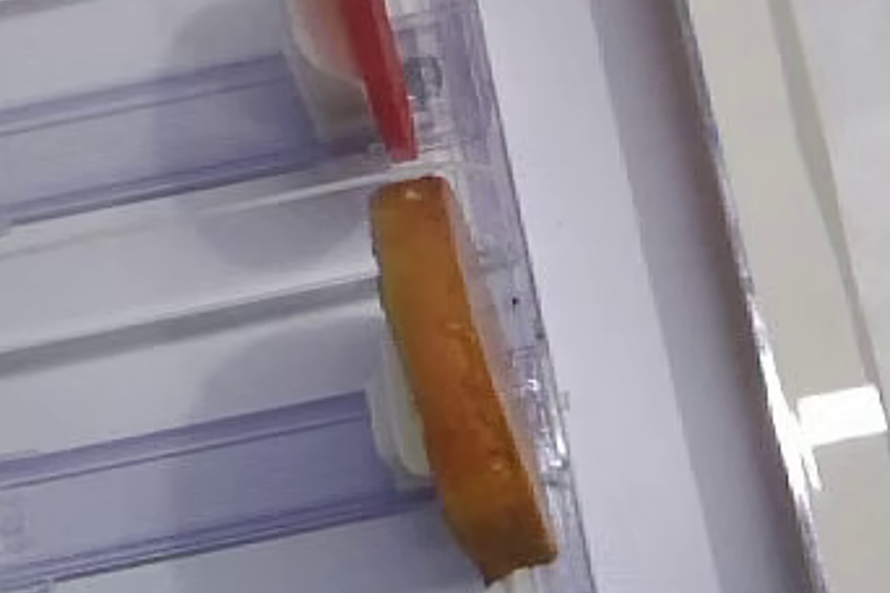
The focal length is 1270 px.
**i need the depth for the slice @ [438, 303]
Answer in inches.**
From the viewpoint of this photo, the slice @ [438, 303] is 10.4 inches away.

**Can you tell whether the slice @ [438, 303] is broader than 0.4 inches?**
Yes

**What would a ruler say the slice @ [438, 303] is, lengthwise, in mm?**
Lengthwise, the slice @ [438, 303] comes in at around 90 millimeters.

